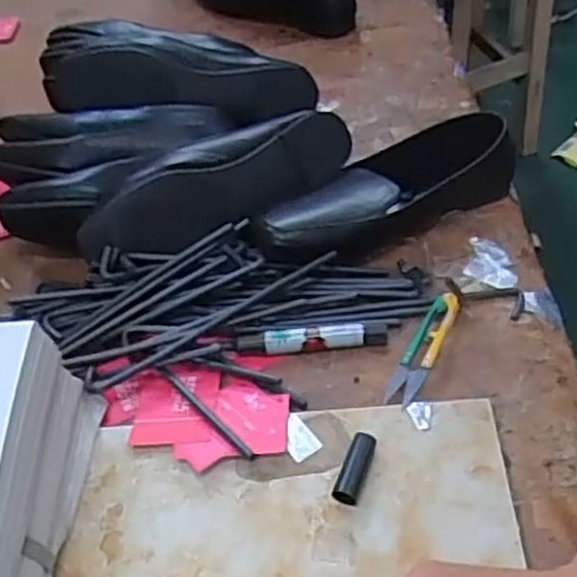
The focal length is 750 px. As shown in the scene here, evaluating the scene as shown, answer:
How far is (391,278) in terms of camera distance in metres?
0.592

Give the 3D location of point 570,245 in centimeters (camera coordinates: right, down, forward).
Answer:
(72.7, -11.1, 189.7)

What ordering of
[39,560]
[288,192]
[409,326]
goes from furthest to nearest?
1. [288,192]
2. [409,326]
3. [39,560]

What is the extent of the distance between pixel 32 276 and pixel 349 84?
397mm

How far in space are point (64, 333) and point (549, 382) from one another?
35.7 cm

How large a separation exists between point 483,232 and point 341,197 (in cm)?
12.5

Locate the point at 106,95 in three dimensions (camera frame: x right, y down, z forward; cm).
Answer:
(-16.4, -17.5, 68.8)

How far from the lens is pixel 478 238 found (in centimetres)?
61.1

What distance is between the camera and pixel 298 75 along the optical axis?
704 millimetres

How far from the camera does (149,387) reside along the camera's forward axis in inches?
21.36

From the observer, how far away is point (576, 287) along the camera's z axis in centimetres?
195.8

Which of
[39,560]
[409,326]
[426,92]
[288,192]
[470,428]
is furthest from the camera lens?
[426,92]

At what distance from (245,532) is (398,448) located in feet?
0.360

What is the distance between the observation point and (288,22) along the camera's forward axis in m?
0.906

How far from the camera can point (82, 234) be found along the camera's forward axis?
58.7cm

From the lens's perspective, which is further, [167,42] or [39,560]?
[167,42]

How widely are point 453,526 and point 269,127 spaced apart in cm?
36.3

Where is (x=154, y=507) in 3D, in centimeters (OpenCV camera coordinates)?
(-8.4, 13.8, 47.1)

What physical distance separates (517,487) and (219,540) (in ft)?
0.614

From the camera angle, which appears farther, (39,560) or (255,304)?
(255,304)

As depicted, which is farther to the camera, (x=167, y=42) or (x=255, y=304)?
(x=167, y=42)

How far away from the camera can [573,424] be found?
48.4cm

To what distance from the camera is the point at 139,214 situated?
591 mm
